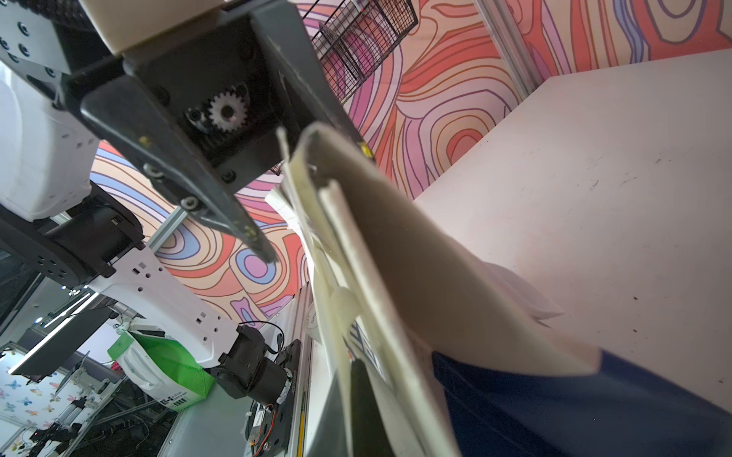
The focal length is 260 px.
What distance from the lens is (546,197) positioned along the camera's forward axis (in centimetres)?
35.2

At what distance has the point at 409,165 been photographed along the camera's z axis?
668 mm

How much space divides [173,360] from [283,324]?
1.039 ft

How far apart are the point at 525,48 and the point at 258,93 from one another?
677 mm

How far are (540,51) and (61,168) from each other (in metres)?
0.799

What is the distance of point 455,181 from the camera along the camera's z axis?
0.548 m

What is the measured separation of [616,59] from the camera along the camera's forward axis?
0.431m

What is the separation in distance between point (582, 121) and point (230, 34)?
504mm

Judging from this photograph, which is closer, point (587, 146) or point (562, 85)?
point (587, 146)

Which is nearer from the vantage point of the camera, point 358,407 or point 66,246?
point 358,407

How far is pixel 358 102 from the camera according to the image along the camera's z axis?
0.606 metres

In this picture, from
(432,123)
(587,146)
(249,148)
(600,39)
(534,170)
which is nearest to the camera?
(249,148)

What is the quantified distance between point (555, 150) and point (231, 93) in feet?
1.528

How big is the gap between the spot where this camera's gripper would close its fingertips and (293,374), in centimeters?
45.8

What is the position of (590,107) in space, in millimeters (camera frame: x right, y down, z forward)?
(374, -177, 404)

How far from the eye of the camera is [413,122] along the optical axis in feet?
2.072

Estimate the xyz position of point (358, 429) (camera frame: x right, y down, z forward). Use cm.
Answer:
(0.1, 4.5, 6.1)

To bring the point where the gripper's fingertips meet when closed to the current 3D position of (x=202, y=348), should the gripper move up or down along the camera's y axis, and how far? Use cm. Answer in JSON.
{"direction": "down", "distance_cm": 12.4}

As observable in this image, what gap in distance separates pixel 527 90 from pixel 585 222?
0.461 m

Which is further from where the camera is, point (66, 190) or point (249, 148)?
point (66, 190)

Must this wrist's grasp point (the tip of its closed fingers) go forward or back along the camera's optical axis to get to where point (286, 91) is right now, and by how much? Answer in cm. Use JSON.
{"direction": "forward", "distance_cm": 2.8}

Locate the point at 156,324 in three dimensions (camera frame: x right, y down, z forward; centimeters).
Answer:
(-28.7, 13.2, 37.3)

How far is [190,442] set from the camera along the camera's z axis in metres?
0.614

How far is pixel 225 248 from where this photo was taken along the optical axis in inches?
27.60

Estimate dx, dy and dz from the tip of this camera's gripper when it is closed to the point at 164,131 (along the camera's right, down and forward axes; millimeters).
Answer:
(-76, -86, 6)

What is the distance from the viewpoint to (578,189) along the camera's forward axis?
325mm

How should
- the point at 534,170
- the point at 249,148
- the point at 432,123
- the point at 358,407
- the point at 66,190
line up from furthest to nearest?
the point at 432,123 > the point at 534,170 > the point at 66,190 > the point at 249,148 > the point at 358,407
